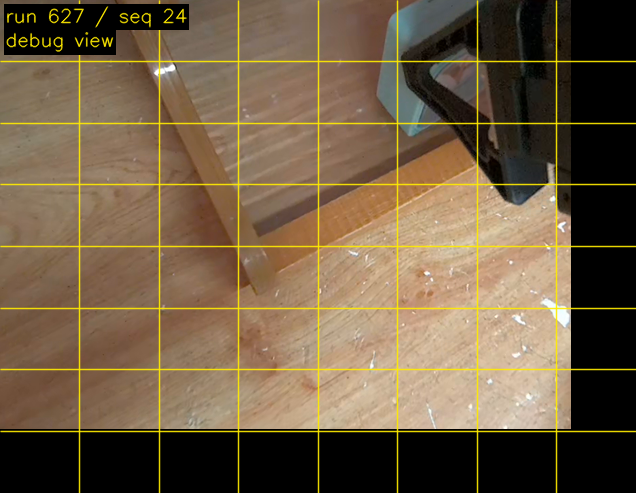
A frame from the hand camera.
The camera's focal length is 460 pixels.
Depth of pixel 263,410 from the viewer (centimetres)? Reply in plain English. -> I'd estimate 22.3 cm.
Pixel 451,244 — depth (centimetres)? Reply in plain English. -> That's 24.4 cm.
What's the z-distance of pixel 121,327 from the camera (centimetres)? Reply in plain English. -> Looks like 23.6 cm.
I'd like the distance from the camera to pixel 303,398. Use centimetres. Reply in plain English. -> Roughly 22.4 cm.
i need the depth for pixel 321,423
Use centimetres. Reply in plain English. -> Depth: 22.0 cm.
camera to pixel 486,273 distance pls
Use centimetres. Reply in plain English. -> It's 23.9 cm away.
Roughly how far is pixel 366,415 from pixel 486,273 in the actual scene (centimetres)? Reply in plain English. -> About 9.6 cm, straight-line.
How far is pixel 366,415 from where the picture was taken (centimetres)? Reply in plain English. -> It's 22.0 cm away.
